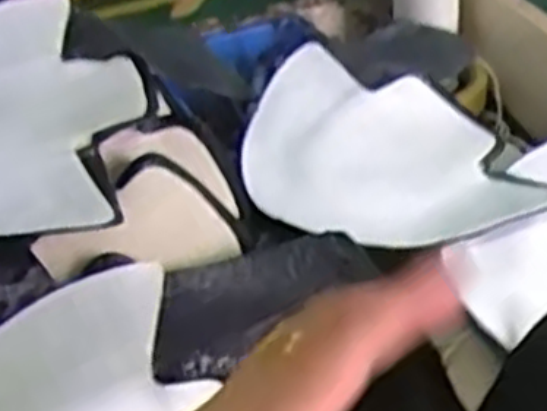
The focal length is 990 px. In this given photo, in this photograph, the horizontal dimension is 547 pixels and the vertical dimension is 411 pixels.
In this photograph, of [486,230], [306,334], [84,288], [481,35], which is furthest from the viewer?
[481,35]

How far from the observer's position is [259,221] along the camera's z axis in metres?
0.48

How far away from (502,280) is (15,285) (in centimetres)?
21.2

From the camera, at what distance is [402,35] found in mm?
614

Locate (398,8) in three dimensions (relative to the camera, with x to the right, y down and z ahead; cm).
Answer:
(8.1, -12.9, 63.7)

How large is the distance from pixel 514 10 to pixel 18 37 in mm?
299

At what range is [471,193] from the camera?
1.649ft

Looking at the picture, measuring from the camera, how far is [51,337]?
416 millimetres

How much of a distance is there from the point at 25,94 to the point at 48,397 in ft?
0.47

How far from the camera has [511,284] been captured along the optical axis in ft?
1.48

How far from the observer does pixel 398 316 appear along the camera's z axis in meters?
0.29

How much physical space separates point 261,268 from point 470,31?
288mm

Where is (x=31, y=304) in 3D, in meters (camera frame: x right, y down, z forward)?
(-0.098, 0.040, 0.421)

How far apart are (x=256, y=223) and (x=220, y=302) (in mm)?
53

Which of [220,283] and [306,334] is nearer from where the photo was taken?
[306,334]

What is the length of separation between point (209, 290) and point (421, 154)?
5.82 inches

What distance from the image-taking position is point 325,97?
21.31 inches

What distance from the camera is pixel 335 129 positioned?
527 millimetres

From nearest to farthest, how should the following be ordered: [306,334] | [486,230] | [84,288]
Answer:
[306,334] < [84,288] < [486,230]

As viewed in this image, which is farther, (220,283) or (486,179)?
(486,179)

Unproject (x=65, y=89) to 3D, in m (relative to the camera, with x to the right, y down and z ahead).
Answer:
(-0.096, -0.054, 0.472)

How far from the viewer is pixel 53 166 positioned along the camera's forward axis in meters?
0.43

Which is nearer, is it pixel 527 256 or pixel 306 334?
pixel 306 334
